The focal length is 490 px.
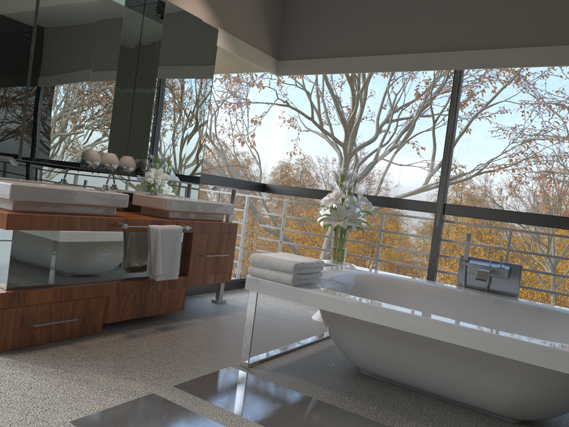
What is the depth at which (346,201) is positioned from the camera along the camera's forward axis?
3883mm

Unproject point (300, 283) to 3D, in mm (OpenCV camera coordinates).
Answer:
(84, 400, 2620)

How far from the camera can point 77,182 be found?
10.7 feet

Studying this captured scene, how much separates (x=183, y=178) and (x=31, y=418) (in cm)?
243

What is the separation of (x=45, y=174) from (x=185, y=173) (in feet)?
4.00

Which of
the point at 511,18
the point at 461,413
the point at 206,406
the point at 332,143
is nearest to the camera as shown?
the point at 206,406

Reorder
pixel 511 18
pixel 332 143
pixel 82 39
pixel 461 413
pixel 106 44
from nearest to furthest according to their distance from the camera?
pixel 461 413 < pixel 82 39 < pixel 106 44 < pixel 511 18 < pixel 332 143

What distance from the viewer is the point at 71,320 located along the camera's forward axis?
2752mm

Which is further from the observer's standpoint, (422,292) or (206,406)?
(422,292)

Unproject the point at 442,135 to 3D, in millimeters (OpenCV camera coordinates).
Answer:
(1939, -893, 6065)

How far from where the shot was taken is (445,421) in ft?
7.70

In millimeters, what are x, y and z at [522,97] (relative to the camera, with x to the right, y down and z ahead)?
(2713, -1267, 5628)

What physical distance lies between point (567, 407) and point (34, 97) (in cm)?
328

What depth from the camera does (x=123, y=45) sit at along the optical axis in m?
3.69

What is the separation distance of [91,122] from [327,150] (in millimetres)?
4011

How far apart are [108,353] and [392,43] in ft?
11.2

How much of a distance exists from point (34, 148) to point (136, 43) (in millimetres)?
1277

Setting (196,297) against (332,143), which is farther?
(332,143)

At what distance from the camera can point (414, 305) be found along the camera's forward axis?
11.0ft

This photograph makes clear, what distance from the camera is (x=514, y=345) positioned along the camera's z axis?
2.01 meters

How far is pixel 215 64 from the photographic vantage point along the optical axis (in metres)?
9.86

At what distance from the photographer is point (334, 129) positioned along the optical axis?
23.3 feet

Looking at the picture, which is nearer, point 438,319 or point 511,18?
point 438,319
